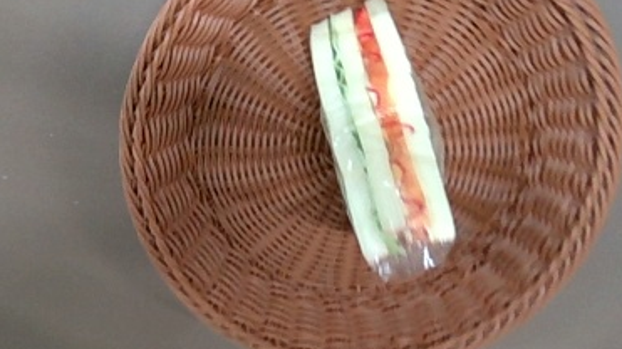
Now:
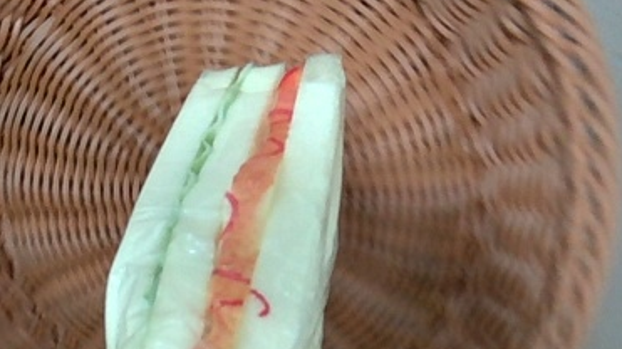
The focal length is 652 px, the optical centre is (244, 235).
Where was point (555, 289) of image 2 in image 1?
[596, 141]
